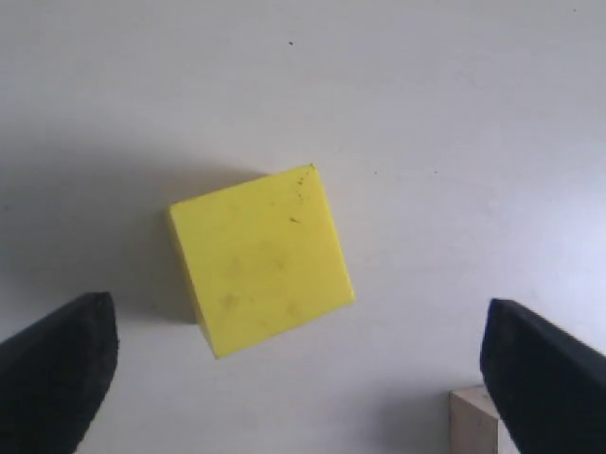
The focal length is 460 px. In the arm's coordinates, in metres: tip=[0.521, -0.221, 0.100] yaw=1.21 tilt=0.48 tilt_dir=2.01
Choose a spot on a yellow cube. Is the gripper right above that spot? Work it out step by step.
Yellow cube: at (258, 241)
Where the gripper would land: (253, 288)
Error right in the picture ≈ 0.002 m
Error up in the picture ≈ 0.017 m
Picture right, in the arm's axes = (cos(yaw), sin(yaw)) = (cos(1.21), sin(1.21)) = (0.353, 0.936)
Picture up, in the arm's axes = (-sin(yaw), cos(yaw)) = (-0.936, 0.353)
Move = error right * picture right + error up * picture up = 0.002 * (0.353, 0.936) + 0.017 * (-0.936, 0.353) = (-0.015, 0.008) m
New position = tip + move = (0.521, -0.221) + (-0.015, 0.008) = (0.506, -0.213) m
Length of the move = sqrt((-0.015)^2 + 0.008^2) = 0.017 m
Lined up (within 0.02 m)? 0.017 < 0.02, so yes
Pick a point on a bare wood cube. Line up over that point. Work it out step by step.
Bare wood cube: at (478, 430)
Where the gripper would land: (253, 288)
Error right in the picture ≈ 0.131 m
Error up in the picture ≈ -0.090 m
Picture right, in the arm's axes = (cos(yaw), sin(yaw)) = (cos(1.21), sin(1.21)) = (0.353, 0.936)
Picture up, in the arm's axes = (-sin(yaw), cos(yaw)) = (-0.936, 0.353)
Move = error right * picture right + error up * picture up = 0.131 * (0.353, 0.936) + (-0.090) * (-0.936, 0.353) = (0.130, 0.091) m
New position = tip + move = (0.521, -0.221) + (0.130, 0.091) = (0.651, -0.130) m
Length of the move = sqrt(0.130^2 + 0.091^2) = 0.159 m
Already lined up (within 0.02 m)? 0.159 >= 0.02, so no
